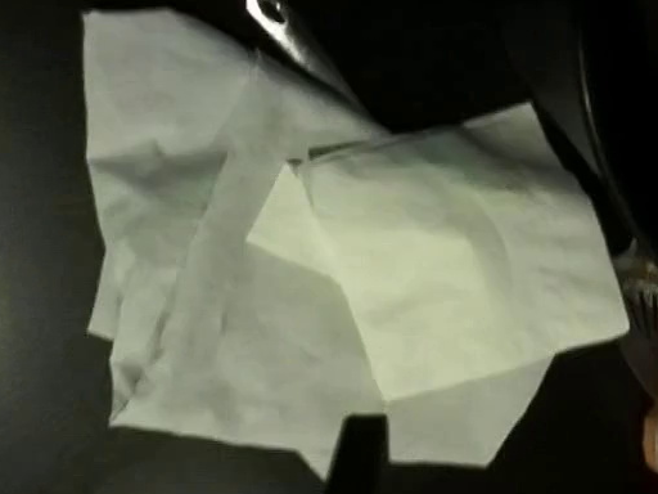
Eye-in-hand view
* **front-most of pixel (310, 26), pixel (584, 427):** pixel (310, 26)
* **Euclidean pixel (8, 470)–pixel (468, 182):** 338 millimetres
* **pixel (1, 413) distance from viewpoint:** 604 millimetres
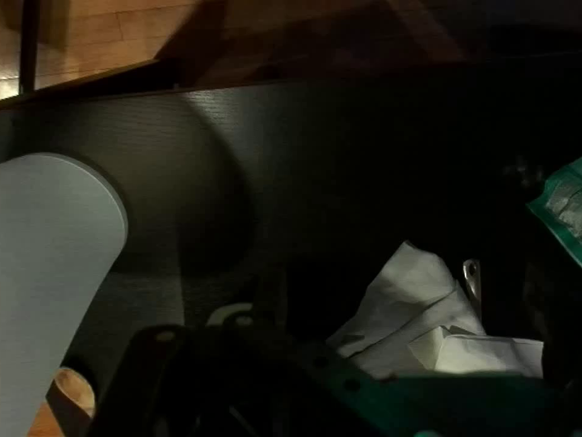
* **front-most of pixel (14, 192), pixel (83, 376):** pixel (14, 192)
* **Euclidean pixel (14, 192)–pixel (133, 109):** 146 millimetres
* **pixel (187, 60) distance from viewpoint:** 1264 millimetres
